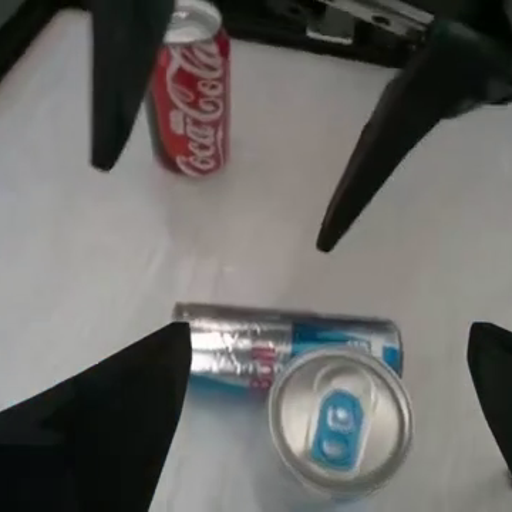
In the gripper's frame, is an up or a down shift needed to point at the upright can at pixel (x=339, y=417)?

down

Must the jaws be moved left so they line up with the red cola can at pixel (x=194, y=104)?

yes

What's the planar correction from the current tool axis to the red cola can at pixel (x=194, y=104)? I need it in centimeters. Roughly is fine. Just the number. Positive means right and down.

[-7, -5]

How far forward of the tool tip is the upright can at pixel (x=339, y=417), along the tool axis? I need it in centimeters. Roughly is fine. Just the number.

3

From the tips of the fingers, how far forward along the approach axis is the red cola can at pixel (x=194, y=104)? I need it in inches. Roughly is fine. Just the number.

10

